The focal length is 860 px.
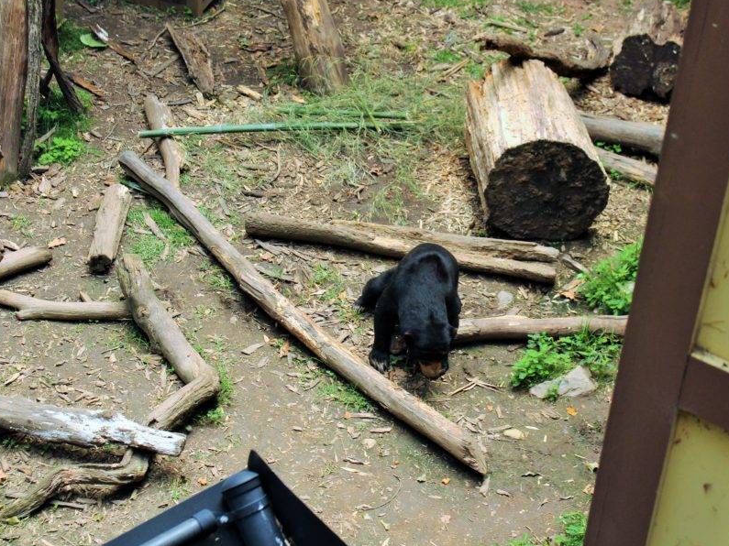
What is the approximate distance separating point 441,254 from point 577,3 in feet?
17.3

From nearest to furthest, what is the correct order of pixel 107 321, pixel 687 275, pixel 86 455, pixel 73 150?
pixel 687 275 < pixel 86 455 < pixel 107 321 < pixel 73 150

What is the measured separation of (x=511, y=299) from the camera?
6.32 metres

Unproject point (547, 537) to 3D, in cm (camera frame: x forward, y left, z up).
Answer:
(465, -99, -143)

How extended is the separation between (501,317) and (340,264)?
1.33 meters

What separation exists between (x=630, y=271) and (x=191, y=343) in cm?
319

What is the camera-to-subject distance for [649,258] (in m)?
2.04

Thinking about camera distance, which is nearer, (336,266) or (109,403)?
(109,403)

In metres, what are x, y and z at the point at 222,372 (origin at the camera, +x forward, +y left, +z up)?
(5.64, 0.92, -0.64)

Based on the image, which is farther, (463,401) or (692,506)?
(463,401)

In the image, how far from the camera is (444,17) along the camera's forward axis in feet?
30.5

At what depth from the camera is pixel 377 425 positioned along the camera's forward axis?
17.7ft

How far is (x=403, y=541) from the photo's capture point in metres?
4.69

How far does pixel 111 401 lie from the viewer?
5.38 meters

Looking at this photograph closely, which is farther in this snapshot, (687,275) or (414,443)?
(414,443)

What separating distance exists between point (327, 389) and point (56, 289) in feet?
6.94

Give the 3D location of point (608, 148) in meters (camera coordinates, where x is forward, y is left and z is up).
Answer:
(7.60, -2.17, 1.11)

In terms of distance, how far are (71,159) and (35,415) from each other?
298 cm

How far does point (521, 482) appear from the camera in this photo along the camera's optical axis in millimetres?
5026

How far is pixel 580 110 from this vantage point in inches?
317

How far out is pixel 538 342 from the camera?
5.85 m

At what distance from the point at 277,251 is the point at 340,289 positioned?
2.07 ft

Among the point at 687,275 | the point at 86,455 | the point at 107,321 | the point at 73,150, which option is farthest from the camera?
the point at 73,150
